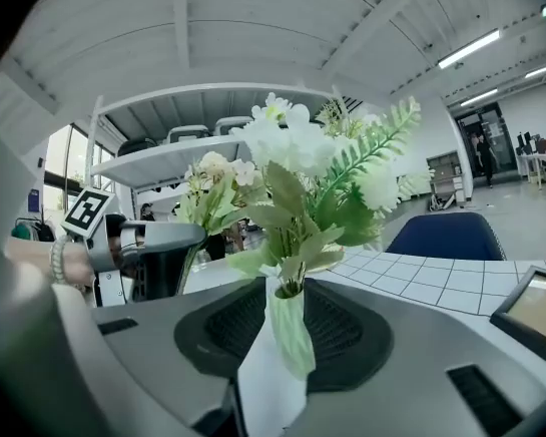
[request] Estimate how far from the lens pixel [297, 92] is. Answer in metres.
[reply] 0.99
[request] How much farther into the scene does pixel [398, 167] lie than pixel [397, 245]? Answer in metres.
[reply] 3.07
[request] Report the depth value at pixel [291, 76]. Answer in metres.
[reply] 1.58
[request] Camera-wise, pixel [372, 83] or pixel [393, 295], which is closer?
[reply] pixel [393, 295]
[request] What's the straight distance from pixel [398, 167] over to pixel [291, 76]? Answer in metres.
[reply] 4.04
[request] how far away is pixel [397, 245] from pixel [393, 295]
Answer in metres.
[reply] 0.29
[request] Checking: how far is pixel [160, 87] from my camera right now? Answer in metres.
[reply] 1.21
